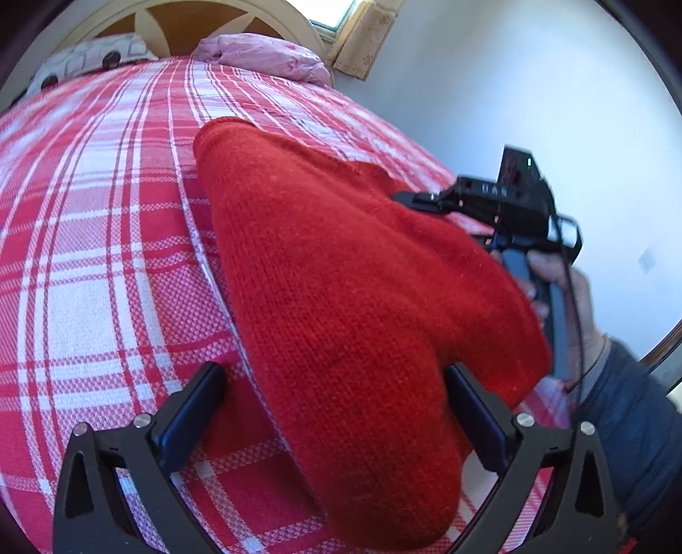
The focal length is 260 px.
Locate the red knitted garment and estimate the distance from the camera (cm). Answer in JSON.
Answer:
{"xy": [341, 298], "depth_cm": 9.0}

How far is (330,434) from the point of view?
73 millimetres

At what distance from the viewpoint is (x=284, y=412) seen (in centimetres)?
8.0

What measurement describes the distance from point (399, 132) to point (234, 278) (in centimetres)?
86.4

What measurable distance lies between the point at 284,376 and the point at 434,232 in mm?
130

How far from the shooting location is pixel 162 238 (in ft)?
0.430

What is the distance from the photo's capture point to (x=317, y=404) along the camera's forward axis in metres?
0.076

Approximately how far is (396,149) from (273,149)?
460 mm

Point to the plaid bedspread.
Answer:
(106,255)

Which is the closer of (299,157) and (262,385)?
(262,385)

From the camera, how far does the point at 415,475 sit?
6.8 centimetres

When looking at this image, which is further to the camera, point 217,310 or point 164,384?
point 217,310

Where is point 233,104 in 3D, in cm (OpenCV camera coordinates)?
(-17.3, -32.2, 34.2)

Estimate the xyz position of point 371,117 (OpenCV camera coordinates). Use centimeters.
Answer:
(13.2, -58.9, 74.3)

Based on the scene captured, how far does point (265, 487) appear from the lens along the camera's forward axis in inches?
3.11

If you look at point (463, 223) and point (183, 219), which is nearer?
point (183, 219)

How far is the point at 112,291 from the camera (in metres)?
0.098

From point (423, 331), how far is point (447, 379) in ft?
0.088

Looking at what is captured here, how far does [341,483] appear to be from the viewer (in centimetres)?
6.9
